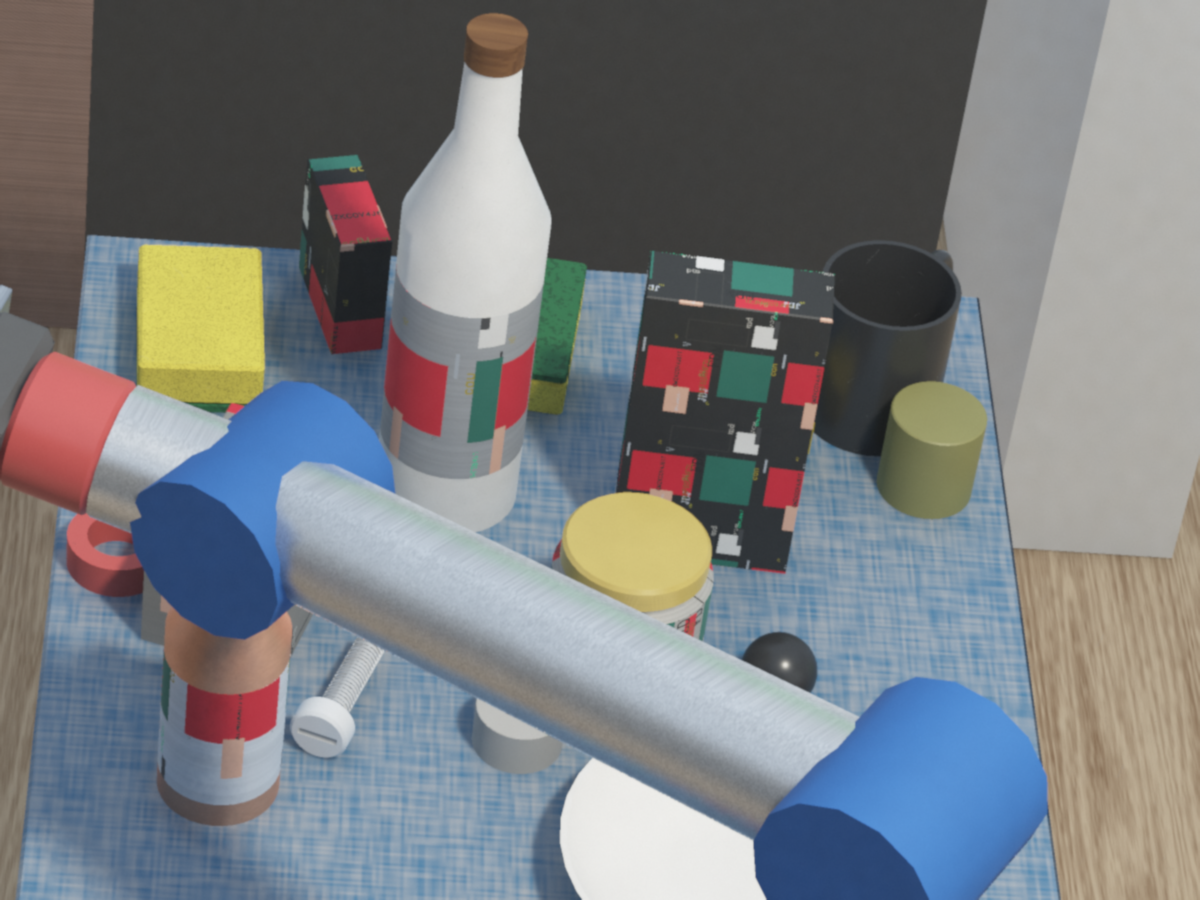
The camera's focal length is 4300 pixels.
### Between the bottle at (222, 721) and the bolt at (331, 711), how far is it? Use centimeters.
9 cm

### Find the distance between the bolt at (331, 711) and the camera. Use centimeters.
212 cm

### How far does the camera sit from the box at (727, 398)? Use centimeters.
220 cm

### At what distance from the camera does the bottle at (222, 721) appear? Use centimeters.
205 cm

